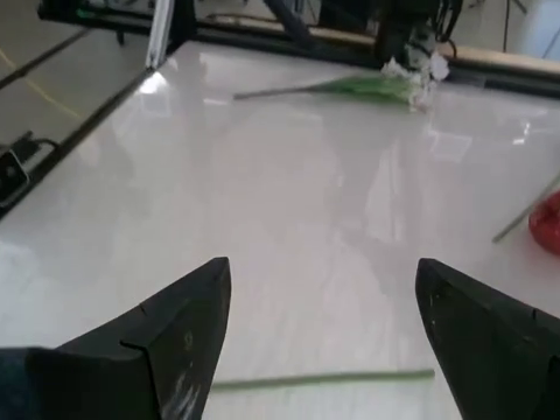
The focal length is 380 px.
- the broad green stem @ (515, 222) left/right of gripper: Right.
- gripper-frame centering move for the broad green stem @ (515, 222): 23 cm right and 10 cm down.
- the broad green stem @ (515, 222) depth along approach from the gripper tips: 28 cm.
